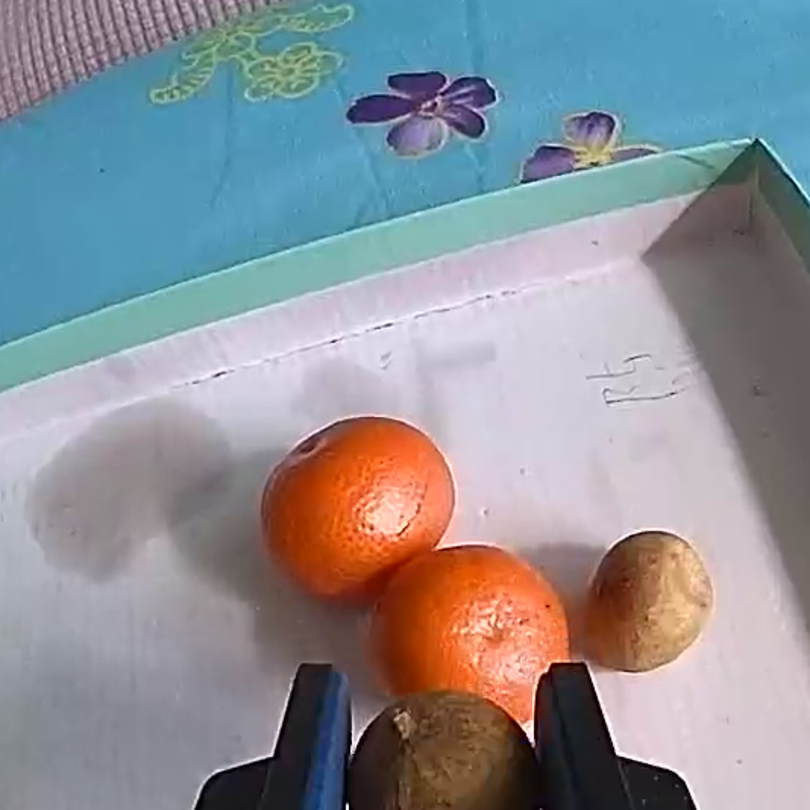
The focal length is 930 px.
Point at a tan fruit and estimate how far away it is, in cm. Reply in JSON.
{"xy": [645, 602], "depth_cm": 16.1}
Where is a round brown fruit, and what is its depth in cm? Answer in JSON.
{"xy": [445, 800], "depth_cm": 10.3}
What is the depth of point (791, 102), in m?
0.25
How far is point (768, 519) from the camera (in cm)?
18.5
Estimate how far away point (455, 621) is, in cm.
15.6
